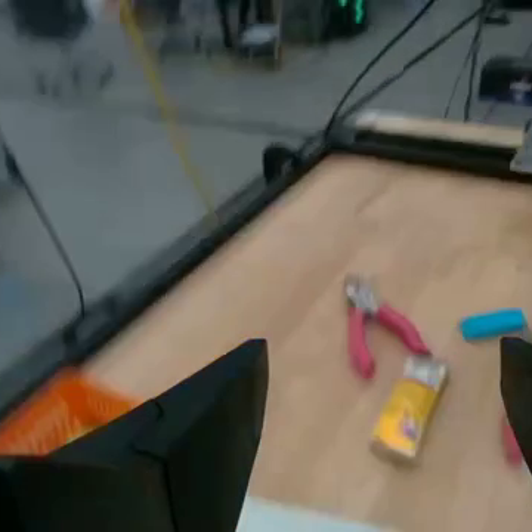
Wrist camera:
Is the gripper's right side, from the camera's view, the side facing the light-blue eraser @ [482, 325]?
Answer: yes
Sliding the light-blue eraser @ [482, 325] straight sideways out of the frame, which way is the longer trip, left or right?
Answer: left
